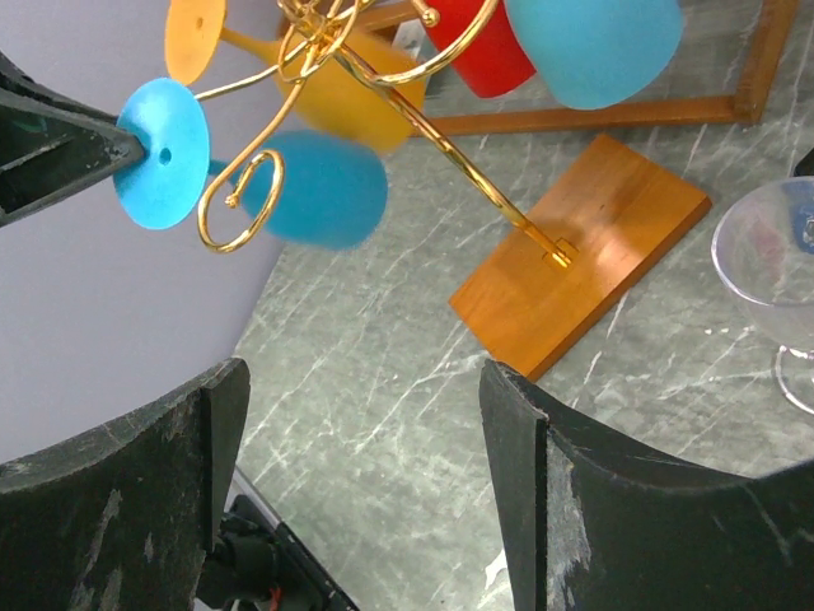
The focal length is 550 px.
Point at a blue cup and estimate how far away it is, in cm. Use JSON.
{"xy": [598, 43], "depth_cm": 28.1}
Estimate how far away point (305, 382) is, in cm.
68.4
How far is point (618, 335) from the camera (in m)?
0.448
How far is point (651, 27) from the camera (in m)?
0.283
